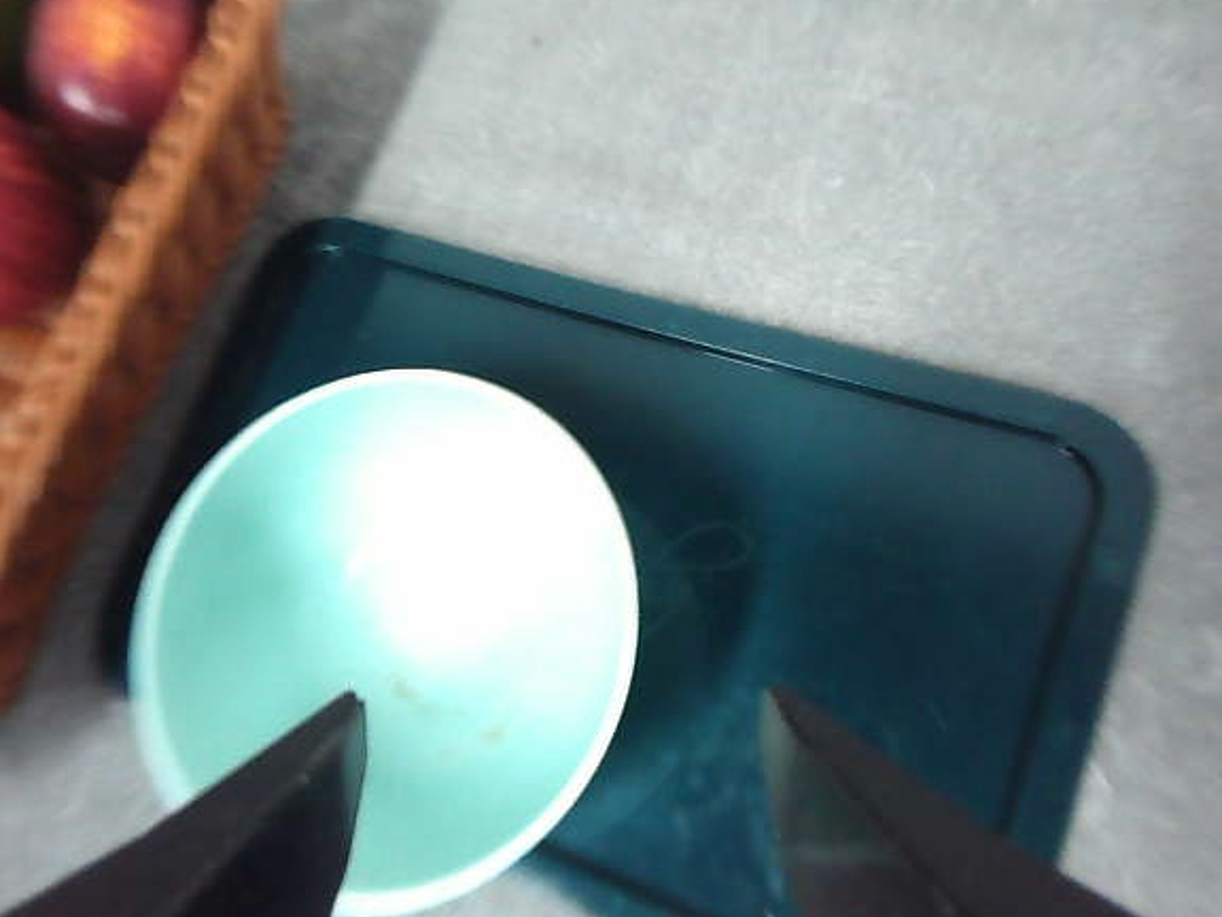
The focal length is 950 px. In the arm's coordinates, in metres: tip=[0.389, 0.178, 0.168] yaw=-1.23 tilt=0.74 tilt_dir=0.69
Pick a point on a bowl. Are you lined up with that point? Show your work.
Bowl: at (404, 538)
Going straight down, the gripper lands at: (714, 767)
Offset right in the picture ≈ -0.082 m
Offset up in the picture ≈ 0.061 m
Picture right, in the arm's axes = (cos(yaw), sin(yaw)) = (cos(-1.23), sin(-1.23)) = (0.334, -0.942)
Picture up, in the arm's axes = (-sin(yaw), cos(yaw)) = (0.942, 0.334)
Move = offset right × picture right + offset up × picture up = -0.082 × (0.334, -0.942) + 0.061 × (0.942, 0.334) = (0.030, 0.098) m
Target = tip + move = (0.389, 0.178) + (0.030, 0.098) = (0.419, 0.276) m
Distance to move = √(0.030² + 0.098²) = 0.102 m
Lined up (within 0.02 m)? 0.102 ≥ 0.02, so no
